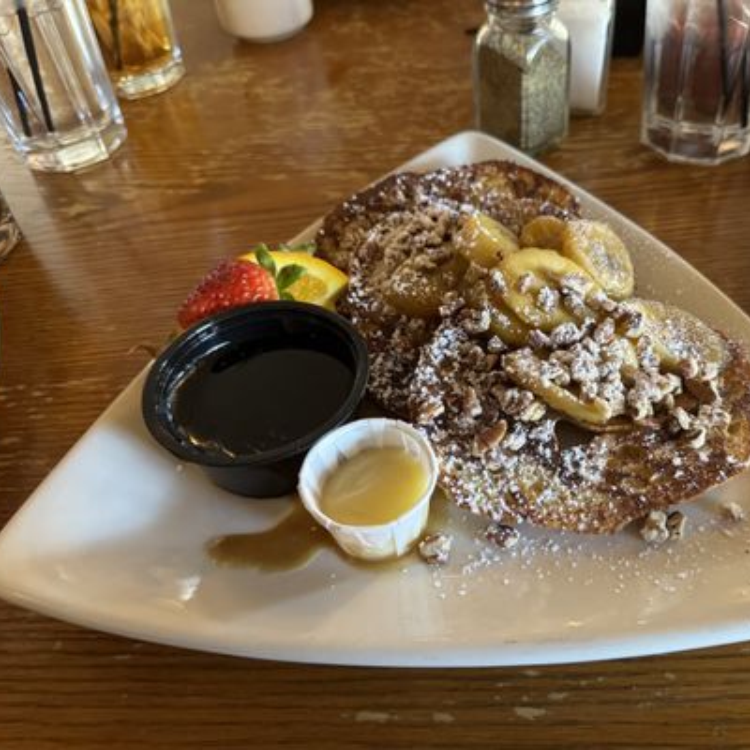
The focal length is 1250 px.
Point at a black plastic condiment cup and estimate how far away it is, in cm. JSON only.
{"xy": [239, 338], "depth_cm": 44.5}
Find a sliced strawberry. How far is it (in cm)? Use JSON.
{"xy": [227, 291], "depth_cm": 44.9}
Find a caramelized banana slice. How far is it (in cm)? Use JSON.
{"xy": [554, 392], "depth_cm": 41.0}
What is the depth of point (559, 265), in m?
0.436
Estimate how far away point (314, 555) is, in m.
0.405
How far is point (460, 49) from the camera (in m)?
0.659
